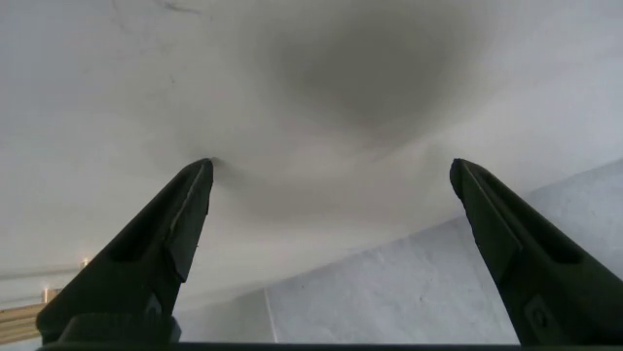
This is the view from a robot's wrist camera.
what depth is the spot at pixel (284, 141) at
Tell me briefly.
The camera is 161 mm from the spot at pixel (284, 141).
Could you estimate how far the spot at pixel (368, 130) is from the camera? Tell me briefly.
It's about 168 mm away.
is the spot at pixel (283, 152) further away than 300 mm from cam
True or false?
False.
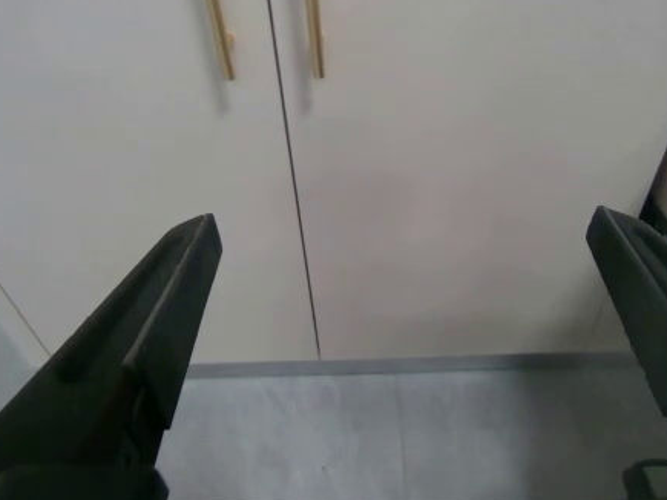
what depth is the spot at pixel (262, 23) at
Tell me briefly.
The camera is 419 mm from the spot at pixel (262, 23).
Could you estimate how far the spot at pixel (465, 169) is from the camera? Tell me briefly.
It's about 509 mm away.
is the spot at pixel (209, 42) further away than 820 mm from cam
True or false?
False.
